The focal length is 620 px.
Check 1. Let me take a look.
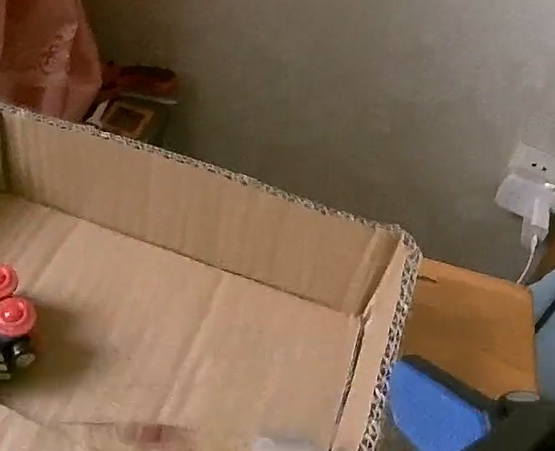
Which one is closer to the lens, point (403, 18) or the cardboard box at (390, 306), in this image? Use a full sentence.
From the camera's viewpoint, the closer of point (403, 18) and the cardboard box at (390, 306) is the cardboard box at (390, 306).
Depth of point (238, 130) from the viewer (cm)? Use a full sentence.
Measured from the camera, point (238, 130) is 94.7 cm away.
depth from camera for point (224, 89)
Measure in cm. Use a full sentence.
Relative to the camera, point (224, 89) sits at a depth of 90.3 cm.
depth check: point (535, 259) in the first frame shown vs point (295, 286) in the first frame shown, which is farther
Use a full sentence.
Ranking point (535, 259) in the first frame shown and point (295, 286) in the first frame shown by depth, the farther comes out as point (535, 259) in the first frame shown.
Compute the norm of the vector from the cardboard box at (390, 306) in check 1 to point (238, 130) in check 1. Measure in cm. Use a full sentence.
As the crow flies, the cardboard box at (390, 306) in check 1 to point (238, 130) in check 1 is 72.3 cm.
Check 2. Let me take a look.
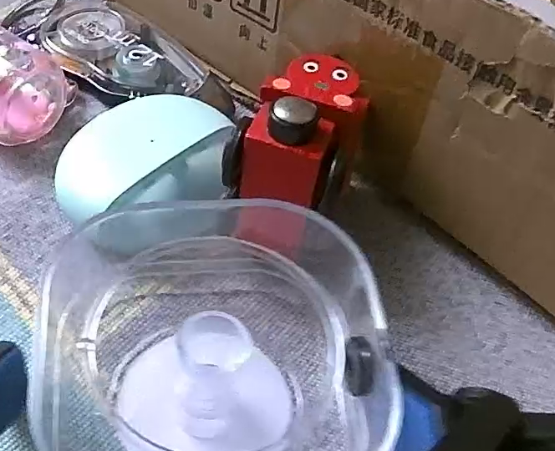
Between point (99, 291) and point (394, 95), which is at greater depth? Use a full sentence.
Of point (99, 291) and point (394, 95), the more remote from the camera is point (394, 95).
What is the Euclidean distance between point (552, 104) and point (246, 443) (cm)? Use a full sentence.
The real-world distance between point (552, 104) and point (246, 443) is approximately 10.8 cm.
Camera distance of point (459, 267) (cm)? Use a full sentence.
The depth of point (459, 267) is 19.0 cm.
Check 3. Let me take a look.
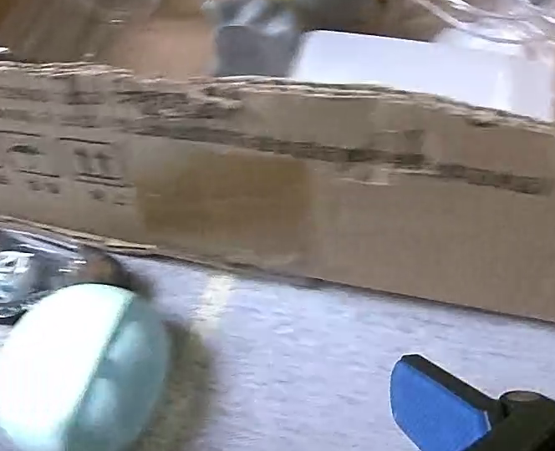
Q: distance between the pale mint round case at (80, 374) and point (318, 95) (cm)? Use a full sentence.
The pale mint round case at (80, 374) and point (318, 95) are 9.8 cm apart.
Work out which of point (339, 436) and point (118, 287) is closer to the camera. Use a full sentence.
The nearer to the camera, of point (339, 436) and point (118, 287), is point (339, 436).
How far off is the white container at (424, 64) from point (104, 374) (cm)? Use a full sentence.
From point (104, 374) to the white container at (424, 64) it is 13.1 cm.
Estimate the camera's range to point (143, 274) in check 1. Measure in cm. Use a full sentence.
Point (143, 274) in check 1 has a depth from the camera of 30.9 cm.
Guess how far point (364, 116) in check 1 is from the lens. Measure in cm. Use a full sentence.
Point (364, 116) in check 1 lies at roughly 86.3 cm from the camera.
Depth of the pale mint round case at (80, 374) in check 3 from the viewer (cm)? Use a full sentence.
The pale mint round case at (80, 374) in check 3 is at a depth of 16.4 cm.
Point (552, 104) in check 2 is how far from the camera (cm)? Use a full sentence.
Point (552, 104) in check 2 sits 14.0 cm from the camera.
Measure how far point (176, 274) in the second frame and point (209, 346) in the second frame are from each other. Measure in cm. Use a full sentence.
As the crow flies, point (176, 274) in the second frame to point (209, 346) in the second frame is 2.1 cm.
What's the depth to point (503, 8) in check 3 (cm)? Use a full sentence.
From the look of it, point (503, 8) in check 3 is 24.6 cm from the camera.
